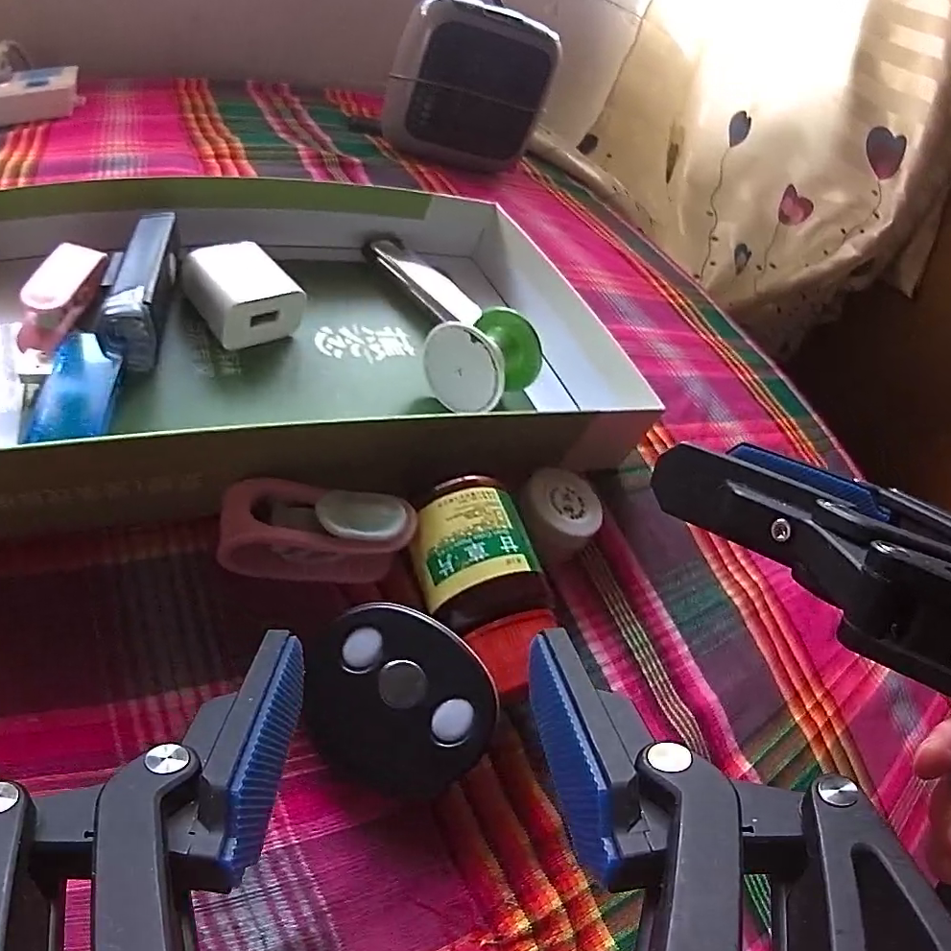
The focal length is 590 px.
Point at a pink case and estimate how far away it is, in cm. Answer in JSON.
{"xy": [307, 531], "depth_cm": 14.3}
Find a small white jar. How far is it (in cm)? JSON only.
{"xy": [560, 502], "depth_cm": 17.9}
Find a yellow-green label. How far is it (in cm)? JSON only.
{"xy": [479, 547], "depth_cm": 14.4}
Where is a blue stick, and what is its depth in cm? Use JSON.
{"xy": [73, 395], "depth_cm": 14.7}
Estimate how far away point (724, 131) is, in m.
0.477
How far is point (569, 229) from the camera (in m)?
0.392
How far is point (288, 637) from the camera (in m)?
0.113
